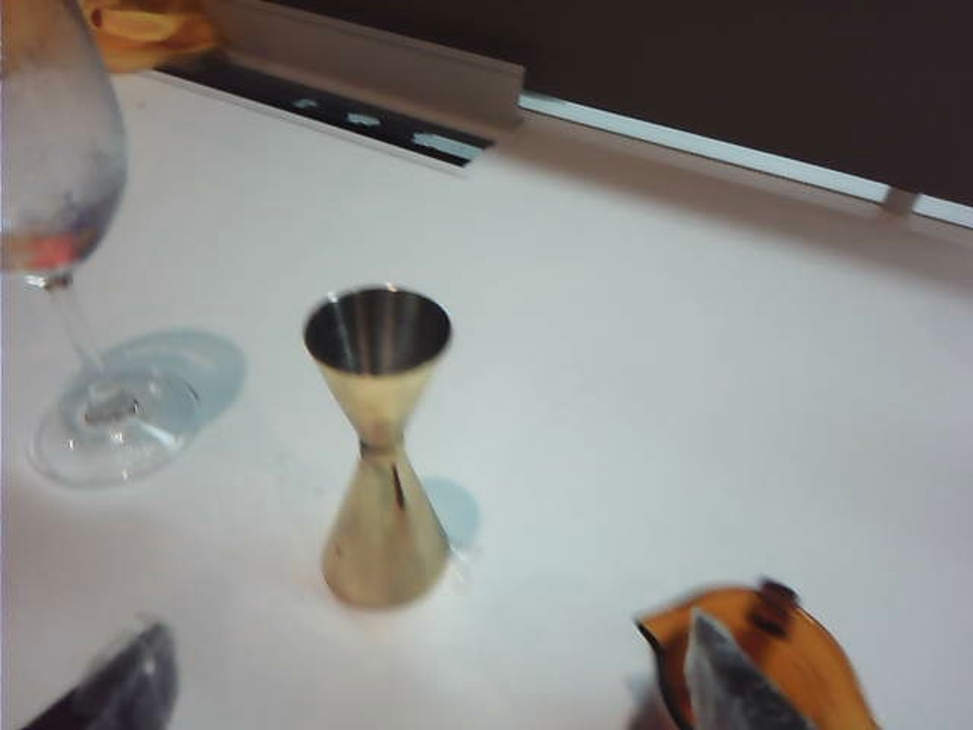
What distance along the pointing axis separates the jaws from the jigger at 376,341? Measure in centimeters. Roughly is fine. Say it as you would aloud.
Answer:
Twelve centimetres
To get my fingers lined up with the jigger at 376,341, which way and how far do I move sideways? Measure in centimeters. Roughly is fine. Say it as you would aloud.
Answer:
Three centimetres to the left
